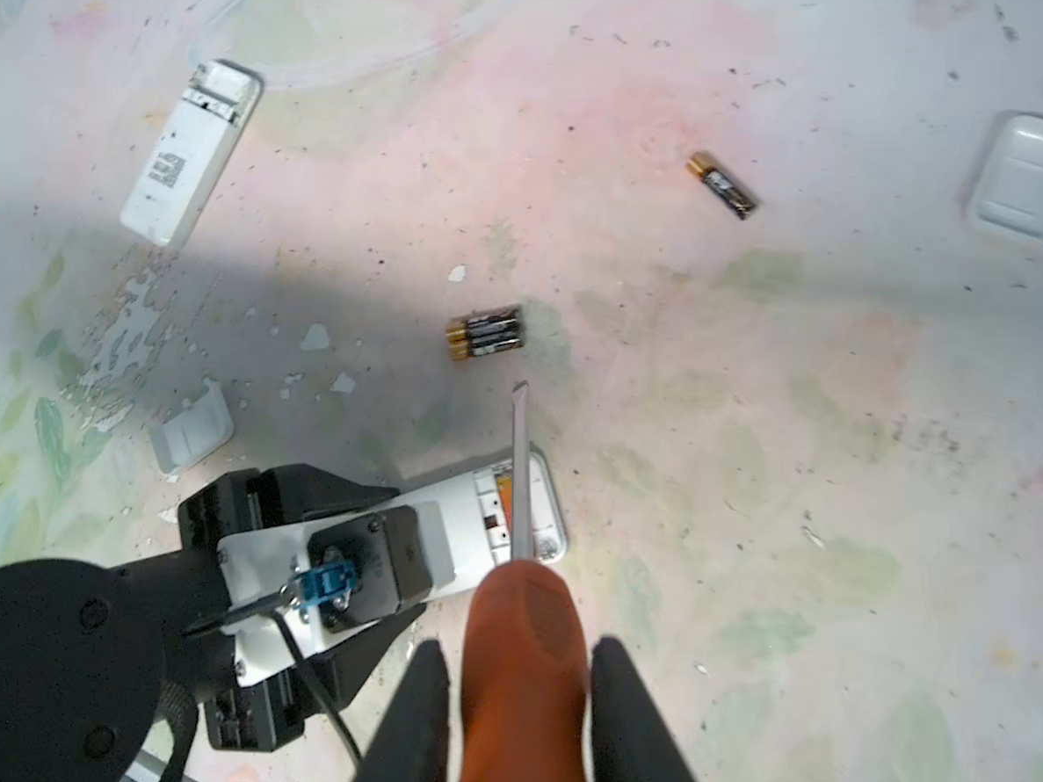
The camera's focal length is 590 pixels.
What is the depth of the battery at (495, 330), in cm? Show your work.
Actual size ≈ 4.5 cm
Edge pixels: (447, 340), (523, 325)
Size in the image = √((523 - 447)² + (340 - 325)²) = 77 px
Distance from the camera = focal length · actual size / size in the image = 590 · 4.5 / 77 = 34.5 cm
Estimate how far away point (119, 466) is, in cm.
40.1
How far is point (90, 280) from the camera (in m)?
0.442
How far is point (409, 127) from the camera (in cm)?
39.1
